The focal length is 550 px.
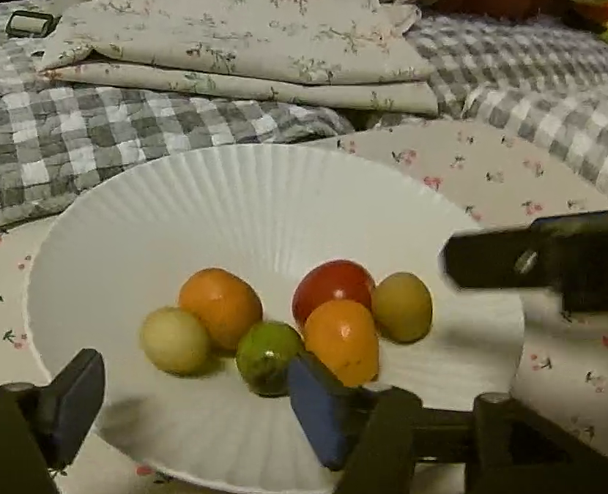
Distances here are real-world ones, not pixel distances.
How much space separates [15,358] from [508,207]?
29.7 centimetres

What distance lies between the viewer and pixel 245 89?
14.69 inches

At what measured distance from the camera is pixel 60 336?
0.19 meters

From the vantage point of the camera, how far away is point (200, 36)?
0.42 meters

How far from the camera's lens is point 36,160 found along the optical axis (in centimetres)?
29.7

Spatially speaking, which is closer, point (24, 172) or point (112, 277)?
point (112, 277)

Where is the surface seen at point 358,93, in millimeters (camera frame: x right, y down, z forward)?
(44, -114, 399)

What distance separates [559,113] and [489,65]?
14.5 cm

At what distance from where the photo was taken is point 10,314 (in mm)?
243

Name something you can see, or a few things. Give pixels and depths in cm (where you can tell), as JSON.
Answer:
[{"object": "white ribbed plate", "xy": [262, 211], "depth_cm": 29.5}, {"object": "red tomato", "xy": [332, 289]}, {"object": "pale yellow fruit", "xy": [176, 340], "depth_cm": 20.4}, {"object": "brownish fruit", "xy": [403, 307], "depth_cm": 22.4}]

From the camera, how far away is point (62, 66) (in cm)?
33.1

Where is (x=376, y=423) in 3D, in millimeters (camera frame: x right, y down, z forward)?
(13, 31, 92)

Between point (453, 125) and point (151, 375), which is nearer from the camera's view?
point (151, 375)

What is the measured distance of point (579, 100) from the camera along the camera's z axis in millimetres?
394

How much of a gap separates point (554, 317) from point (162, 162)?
232mm

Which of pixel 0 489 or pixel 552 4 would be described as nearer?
pixel 0 489

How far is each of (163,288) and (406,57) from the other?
0.971 ft

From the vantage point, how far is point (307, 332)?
206 mm
